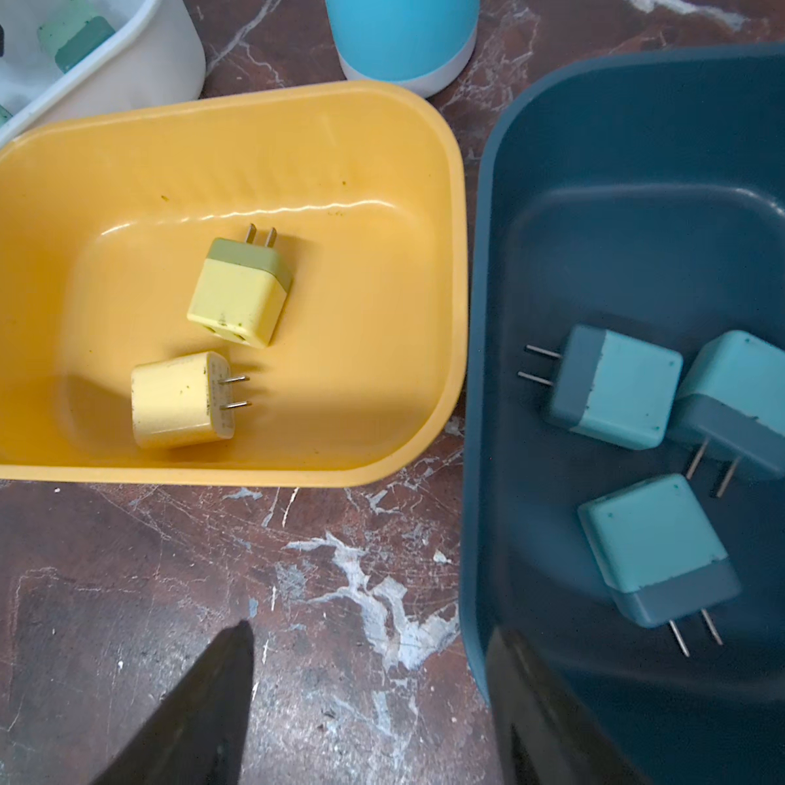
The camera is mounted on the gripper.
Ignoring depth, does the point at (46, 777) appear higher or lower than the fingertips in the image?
The point at (46, 777) is lower in the image.

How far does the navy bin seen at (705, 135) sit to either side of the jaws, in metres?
Looks like 0.148 m to the right.

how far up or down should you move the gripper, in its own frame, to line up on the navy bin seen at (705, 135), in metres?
It's 0.097 m up in the gripper's frame.

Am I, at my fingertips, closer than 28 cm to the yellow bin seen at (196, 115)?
Yep.

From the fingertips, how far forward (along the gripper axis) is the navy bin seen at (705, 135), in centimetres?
Around 16.1 cm forward.

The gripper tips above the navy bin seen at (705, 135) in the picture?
Nope.

